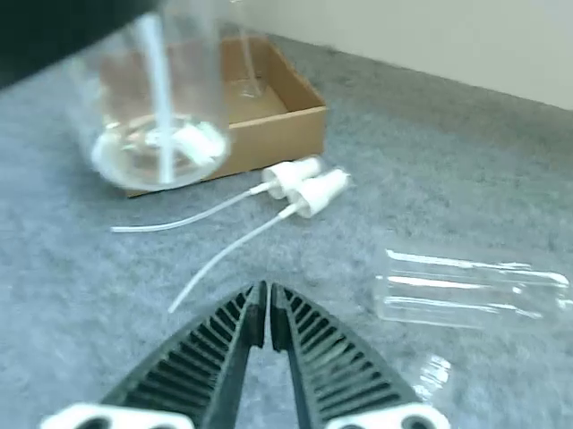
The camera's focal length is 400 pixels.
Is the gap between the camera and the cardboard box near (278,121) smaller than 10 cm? No
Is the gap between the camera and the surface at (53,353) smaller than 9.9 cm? No
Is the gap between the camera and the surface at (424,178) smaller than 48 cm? Yes
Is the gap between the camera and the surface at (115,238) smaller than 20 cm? No
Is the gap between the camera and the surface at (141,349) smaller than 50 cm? Yes
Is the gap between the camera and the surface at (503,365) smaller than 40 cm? Yes
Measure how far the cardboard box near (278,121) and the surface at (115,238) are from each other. Estimated: 13.0 cm.
